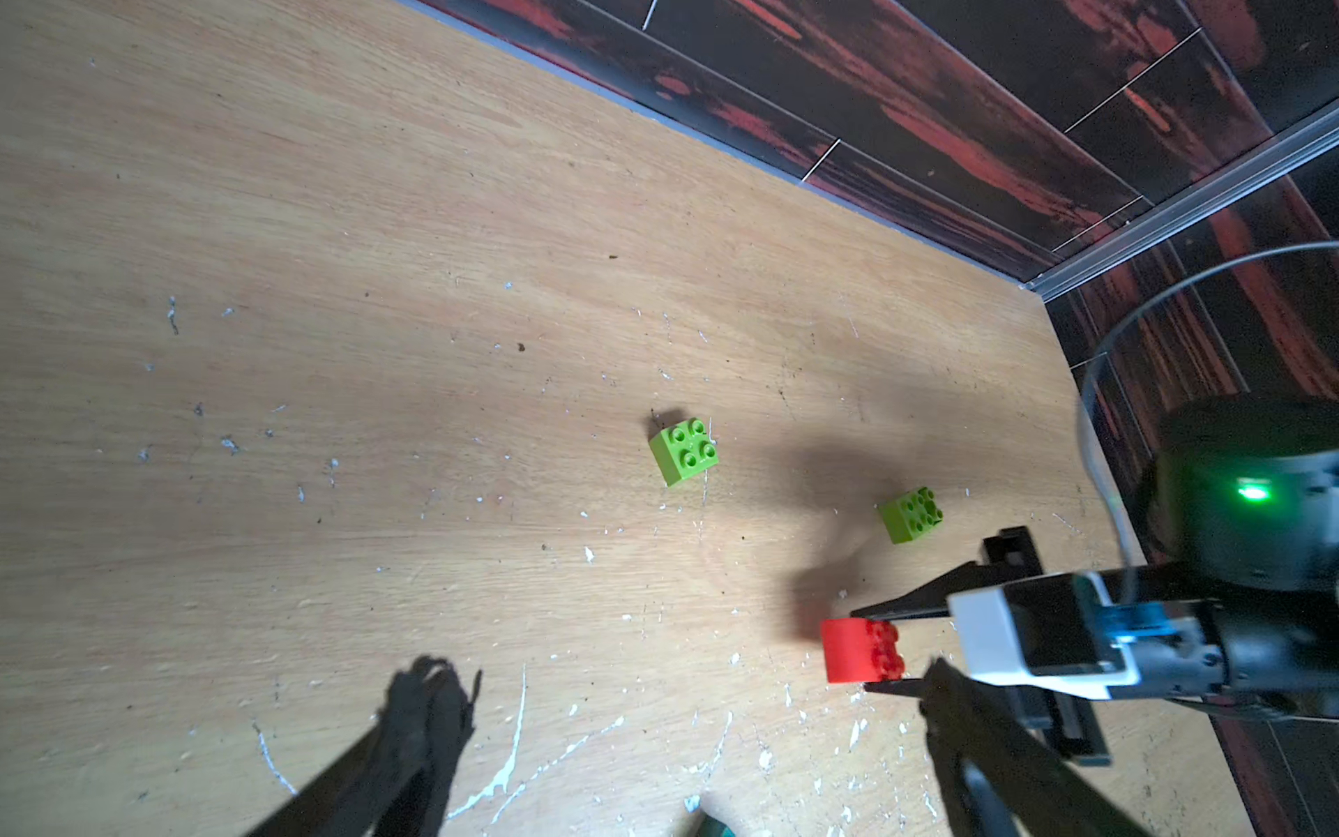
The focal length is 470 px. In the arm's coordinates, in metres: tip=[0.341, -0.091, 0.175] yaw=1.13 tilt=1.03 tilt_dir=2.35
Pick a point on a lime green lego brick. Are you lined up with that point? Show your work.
Lime green lego brick: at (681, 446)
Spot straight below the gripper: (511, 682)
Offset right in the image ≈ 0.078 m
Offset up in the image ≈ 0.124 m
Image right, in the arm's axes = (cos(yaw), sin(yaw)) = (cos(1.13), sin(1.13)) = (0.427, 0.904)
Image up, in the arm's axes = (-sin(yaw), cos(yaw)) = (-0.904, 0.427)
Move = offset right × image right + offset up × image up = 0.078 × (0.427, 0.904) + 0.124 × (-0.904, 0.427) = (-0.079, 0.123) m
Goal = tip + move = (0.341, -0.091) + (-0.079, 0.123) = (0.262, 0.032) m
Length of the move = √((-0.079)² + 0.123²) = 0.146 m
Lined up (within 0.02 m)? 0.146 ≥ 0.02, so no
